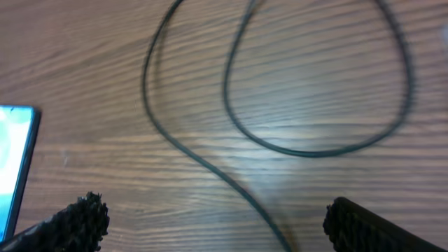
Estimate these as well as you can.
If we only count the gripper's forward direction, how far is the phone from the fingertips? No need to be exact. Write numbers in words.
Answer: One hundred seventy-eight millimetres.
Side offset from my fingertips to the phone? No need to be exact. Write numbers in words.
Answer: Two hundred forty-six millimetres left.
